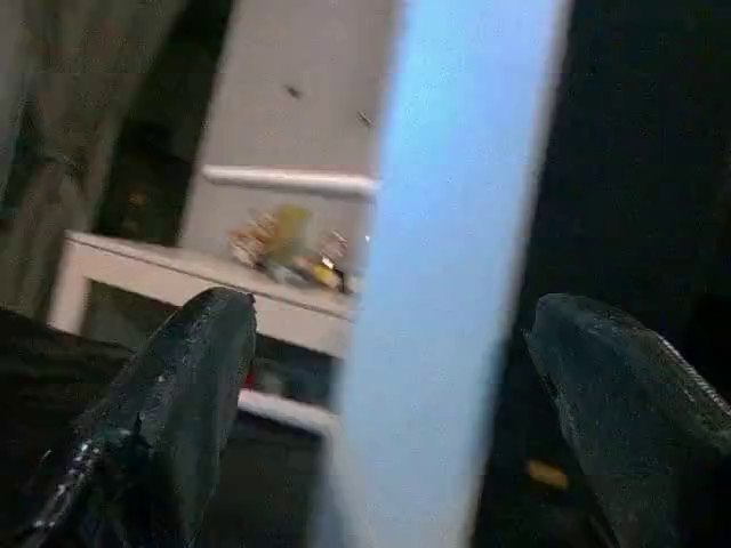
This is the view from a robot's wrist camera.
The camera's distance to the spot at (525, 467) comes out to 24.6 inches.
